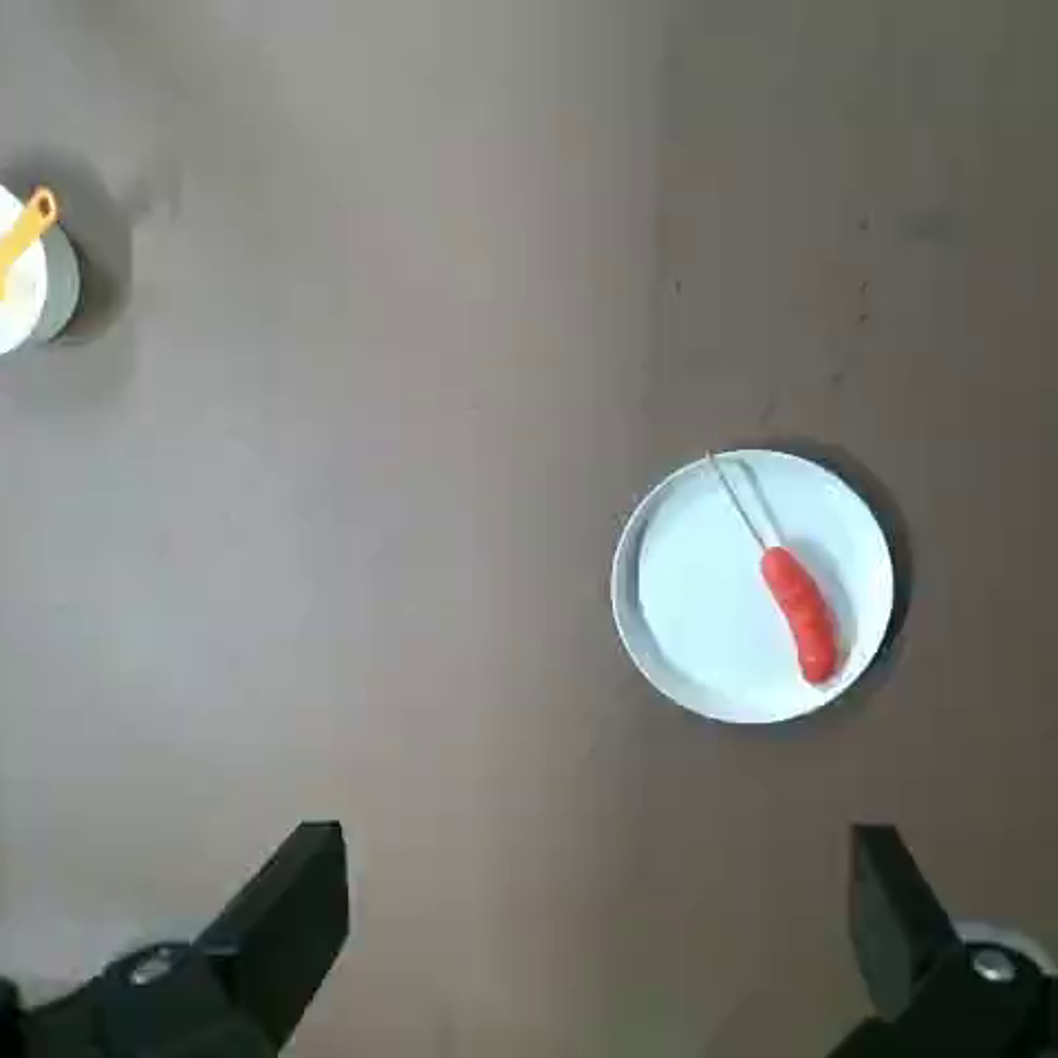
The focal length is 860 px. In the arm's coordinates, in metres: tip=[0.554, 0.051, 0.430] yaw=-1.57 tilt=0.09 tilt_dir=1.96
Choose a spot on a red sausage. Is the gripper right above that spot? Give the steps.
Red sausage: pixel (801, 616)
Spot straight below the gripper: (692, 521)
Offset right in the image ≈ 0.071 m
Offset up in the image ≈ -0.058 m
Image right, in the arm's axes = (cos(yaw), sin(yaw)) = (cos(-1.57), sin(-1.57)) = (0.001, -1.000)
Image up, in the arm's axes = (-sin(yaw), cos(yaw)) = (1.000, 0.001)
Move = offset right × image right + offset up × image up = 0.071 × (0.001, -1.000) + (-0.058) × (1.000, 0.001) = (-0.058, -0.071) m
New position = tip + move = (0.554, 0.051) + (-0.058, -0.071) = (0.496, -0.020) m
Distance to move = √((-0.058)² + (-0.071)²) = 0.092 m
Lined up (within 0.02 m)? 0.092 ≥ 0.02, so no
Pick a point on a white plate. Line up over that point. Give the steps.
White plate: pixel (693, 629)
Spot straight below the gripper: (692, 521)
Offset right in the image ≈ 0.001 m
Offset up in the image ≈ -0.074 m
Image right, in the arm's axes = (cos(yaw), sin(yaw)) = (cos(-1.57), sin(-1.57)) = (0.001, -1.000)
Image up, in the arm's axes = (-sin(yaw), cos(yaw)) = (1.000, 0.001)
Move = offset right × image right + offset up × image up = 0.001 × (0.001, -1.000) + (-0.074) × (1.000, 0.001) = (-0.074, -0.001) m
New position = tip + move = (0.554, 0.051) + (-0.074, -0.001) = (0.480, 0.050) m
Distance to move = √((-0.074)² + (-0.001)²) = 0.074 m
Lined up already (within 0.02 m)? 0.074 ≥ 0.02, so no
